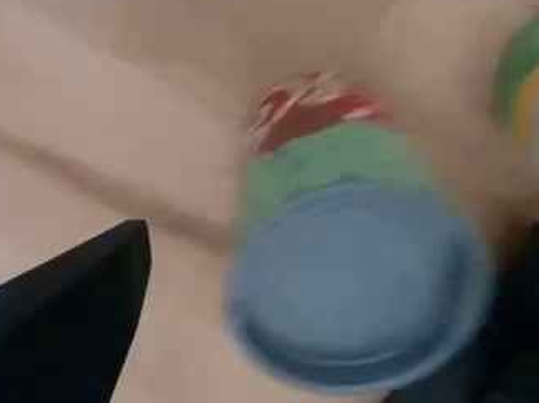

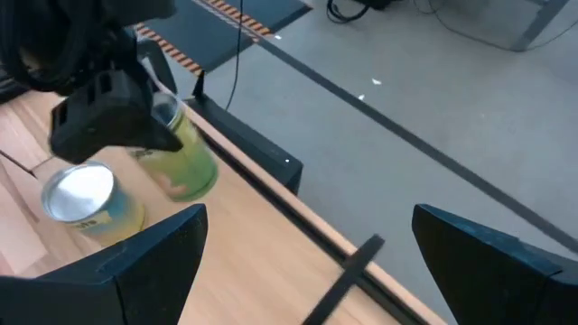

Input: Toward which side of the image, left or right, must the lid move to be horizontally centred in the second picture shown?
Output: right
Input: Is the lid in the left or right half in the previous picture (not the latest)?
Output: right
